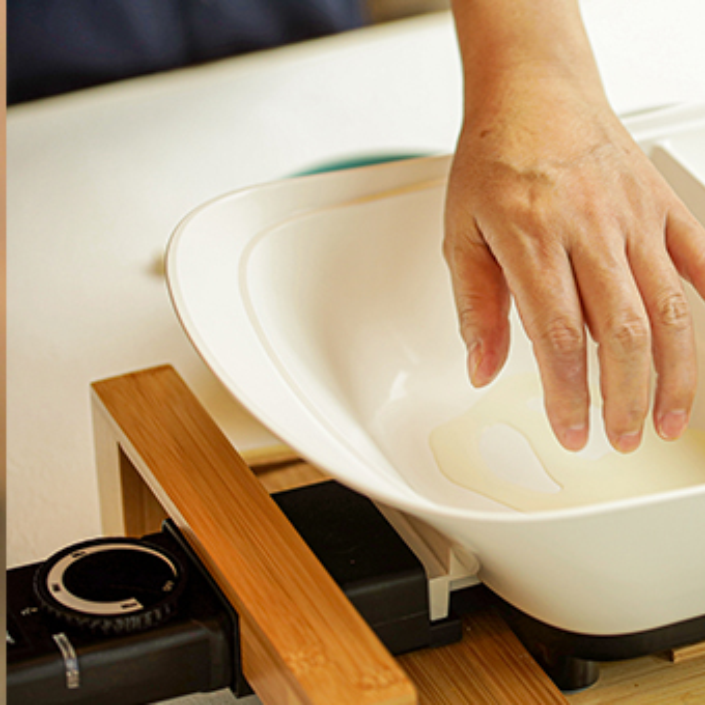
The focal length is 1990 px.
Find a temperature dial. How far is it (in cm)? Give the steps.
Pixel: (110, 585)
Edge pixels: (36, 585), (185, 581)
Span in pixels = √((185 - 36)² + (585 - 581)²) = 149 px
Physical span ≈ 4.7 cm
Depth = focal length · physical span / span in pixels = 1990 · 4.7 / 149 = 62.8 cm
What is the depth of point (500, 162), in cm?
69.3
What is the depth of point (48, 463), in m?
0.829
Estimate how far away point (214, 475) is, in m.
0.676
